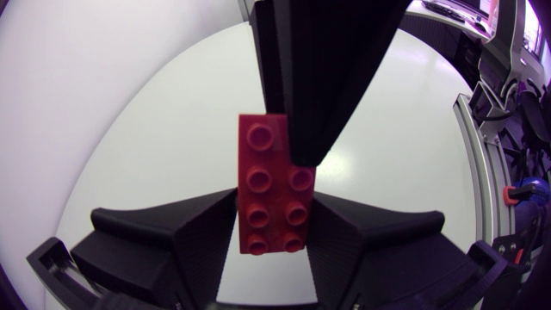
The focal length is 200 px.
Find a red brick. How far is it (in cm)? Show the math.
Pixel: (275, 186)
Endpoints: (238, 183), (314, 184)
Size in the image = sqrt((314 - 238)**2 + (184 - 183)**2) = 76 px
True size ~ 3.0 cm
Distance = focal length * true size / size in the image = 200 * 3.0 / 76 = 7.9 cm
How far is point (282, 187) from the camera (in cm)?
7.4
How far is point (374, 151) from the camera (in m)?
0.249
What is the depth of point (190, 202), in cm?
6.3
